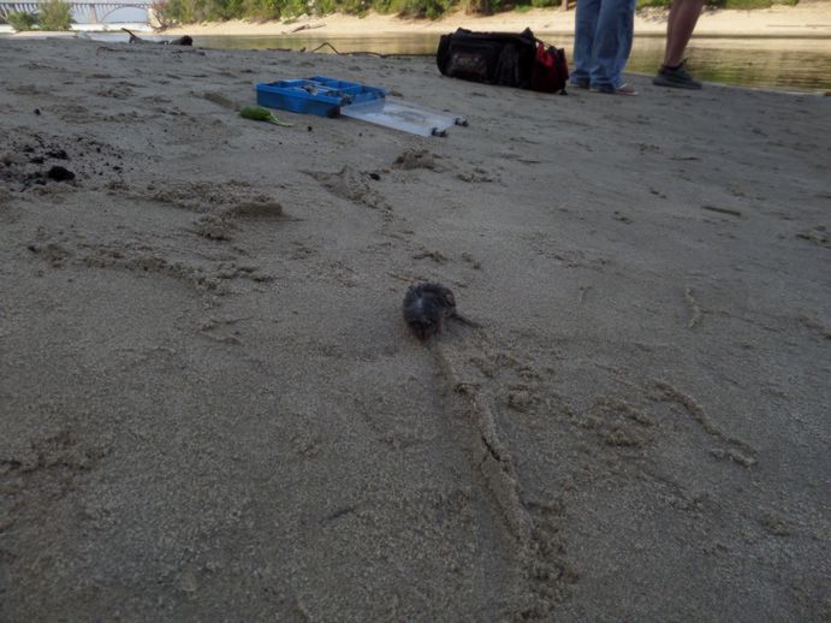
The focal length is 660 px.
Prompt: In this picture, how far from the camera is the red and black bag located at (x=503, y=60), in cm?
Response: I'd estimate 230.0 centimetres.

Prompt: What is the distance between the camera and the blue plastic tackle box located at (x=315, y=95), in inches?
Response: The depth is 57.0 inches.

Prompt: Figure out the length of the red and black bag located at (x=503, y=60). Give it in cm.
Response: It's about 46.1 centimetres long.

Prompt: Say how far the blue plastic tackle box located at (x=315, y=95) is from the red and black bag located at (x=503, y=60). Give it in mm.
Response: approx 1079 millimetres

